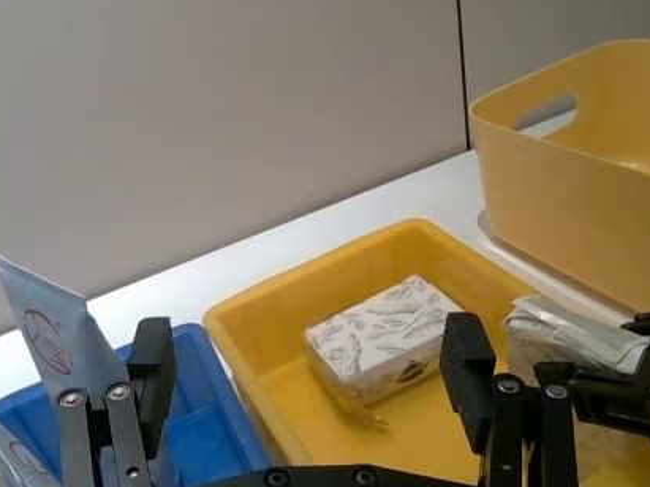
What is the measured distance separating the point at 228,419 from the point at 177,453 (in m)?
0.093

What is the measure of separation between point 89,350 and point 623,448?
0.770 ft

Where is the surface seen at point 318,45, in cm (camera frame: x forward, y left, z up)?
(54.1, 0.6, 17.1)

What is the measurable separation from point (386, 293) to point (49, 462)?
0.800ft

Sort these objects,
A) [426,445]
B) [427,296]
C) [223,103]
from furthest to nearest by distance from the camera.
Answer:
[223,103], [427,296], [426,445]

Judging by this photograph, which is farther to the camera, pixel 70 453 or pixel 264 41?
pixel 264 41

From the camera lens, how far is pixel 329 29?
0.539m

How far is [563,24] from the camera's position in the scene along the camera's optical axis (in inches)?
25.95

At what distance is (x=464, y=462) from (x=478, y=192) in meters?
0.320

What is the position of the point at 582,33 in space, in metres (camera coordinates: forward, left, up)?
(0.678, -0.271, 0.221)

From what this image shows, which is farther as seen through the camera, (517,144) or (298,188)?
(298,188)

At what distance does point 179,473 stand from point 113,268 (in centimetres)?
23.9

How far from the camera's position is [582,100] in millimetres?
543

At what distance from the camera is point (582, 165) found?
0.391 metres

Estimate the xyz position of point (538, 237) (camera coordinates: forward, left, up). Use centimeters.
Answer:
(45.3, -15.2, 0.4)

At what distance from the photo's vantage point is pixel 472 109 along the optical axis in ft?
1.556

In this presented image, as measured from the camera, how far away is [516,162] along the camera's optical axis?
43.8 cm

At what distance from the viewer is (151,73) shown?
484mm

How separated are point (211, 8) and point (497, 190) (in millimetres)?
259

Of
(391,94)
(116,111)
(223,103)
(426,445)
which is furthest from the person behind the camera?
(391,94)

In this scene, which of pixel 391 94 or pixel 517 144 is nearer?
pixel 517 144

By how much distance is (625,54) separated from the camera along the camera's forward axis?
0.531m

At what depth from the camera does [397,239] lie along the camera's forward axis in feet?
1.433
